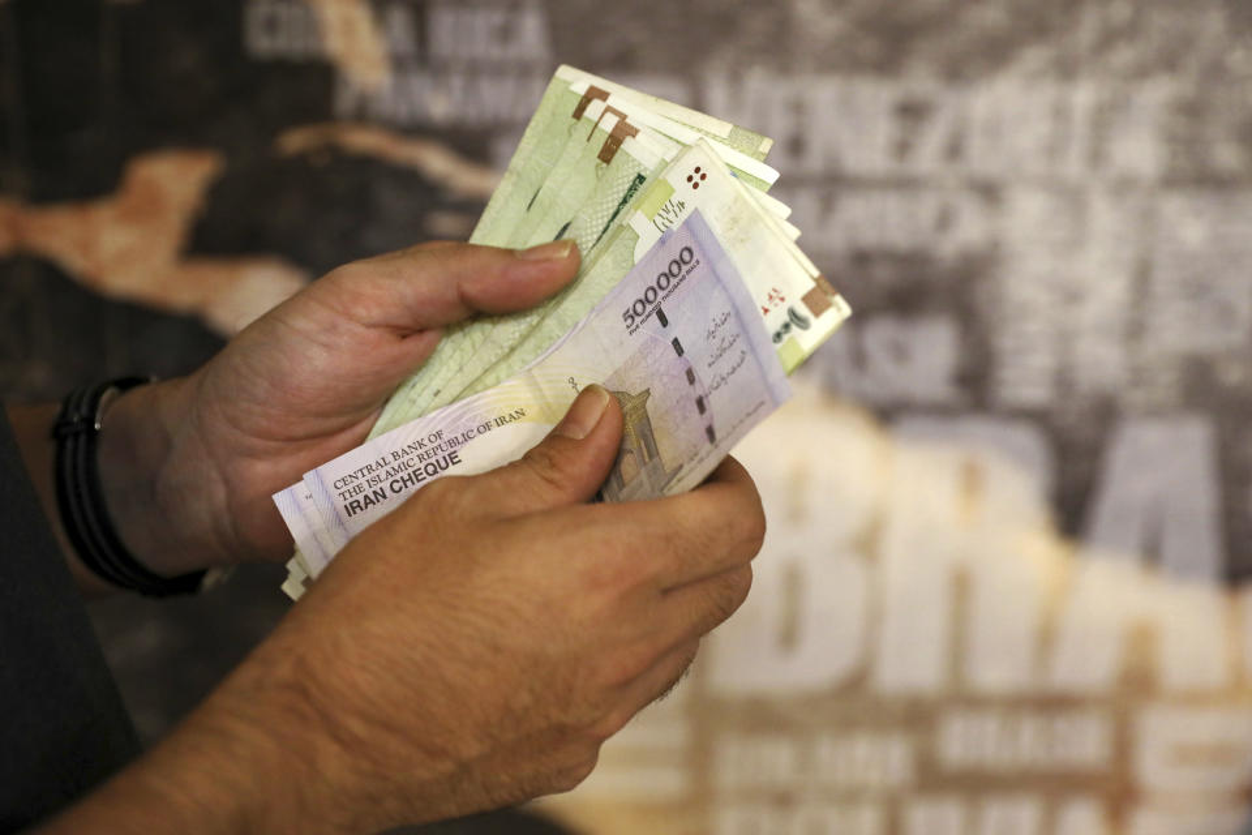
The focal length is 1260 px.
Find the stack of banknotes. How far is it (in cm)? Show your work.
Pixel: (618, 325)
Edge pixels: (286, 583), (775, 172)
Size in pixels = sqrt((775 - 286)^2 + (583 - 172)^2) = 639 px
Actual size: about 18.5 cm
Distance from the camera = focal length * actual size / size in pixels = 1260 * 18.5 / 639 = 36.5 cm
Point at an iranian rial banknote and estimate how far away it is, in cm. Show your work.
Pixel: (624, 349)
Edge pixels: (287, 521), (757, 321)
Size in pixels = sqrt((757 - 287)^2 + (521 - 321)^2) = 511 px
Actual size: about 14.1 cm
Distance from the camera = focal length * actual size / size in pixels = 1260 * 14.1 / 511 = 34.8 cm
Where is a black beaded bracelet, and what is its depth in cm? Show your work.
Pixel: (91, 495)
Edge pixels: (71, 393), (141, 594)
Size in pixels = sqrt((141 - 71)^2 + (594 - 393)^2) = 213 px
Actual size: about 7.0 cm
Distance from the camera = focal length * actual size / size in pixels = 1260 * 7.0 / 213 = 41.4 cm
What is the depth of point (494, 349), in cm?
38.7
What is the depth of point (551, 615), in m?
0.294
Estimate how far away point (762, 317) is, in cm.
32.2
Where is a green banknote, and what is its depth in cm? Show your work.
Pixel: (566, 204)
Edge pixels: (371, 435), (660, 102)
Size in pixels = sqrt((660 - 371)^2 + (435 - 102)^2) = 441 px
Actual size: about 13.8 cm
Distance from the camera = focal length * actual size / size in pixels = 1260 * 13.8 / 441 = 39.4 cm
